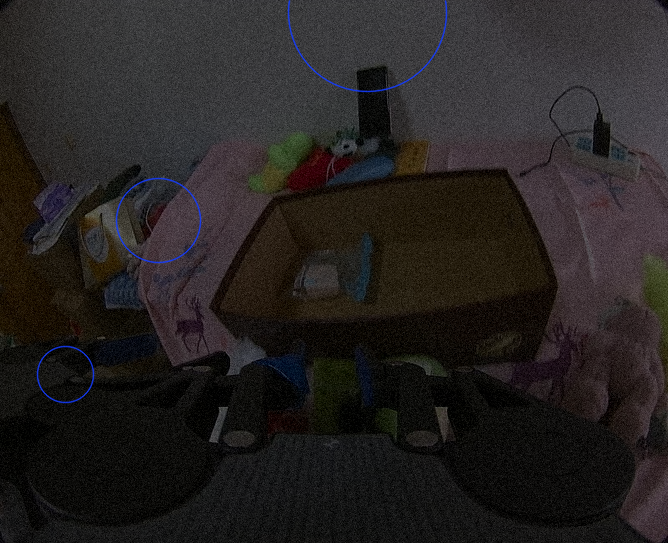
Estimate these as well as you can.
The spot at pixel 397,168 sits 599 mm from the camera.
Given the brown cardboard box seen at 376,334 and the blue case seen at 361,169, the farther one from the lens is the blue case.
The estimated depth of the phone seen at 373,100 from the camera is 592 mm.
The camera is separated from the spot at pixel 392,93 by 609 mm.
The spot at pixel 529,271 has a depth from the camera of 273 mm.
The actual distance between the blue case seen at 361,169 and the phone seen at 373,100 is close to 177 mm.
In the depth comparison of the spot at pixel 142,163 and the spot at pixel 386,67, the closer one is the spot at pixel 386,67.
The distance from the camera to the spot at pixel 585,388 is 161 mm.
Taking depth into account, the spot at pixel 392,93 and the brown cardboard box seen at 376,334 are 587 mm apart.
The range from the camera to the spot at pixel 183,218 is 692 mm.
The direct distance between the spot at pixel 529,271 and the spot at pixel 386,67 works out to 527 mm.
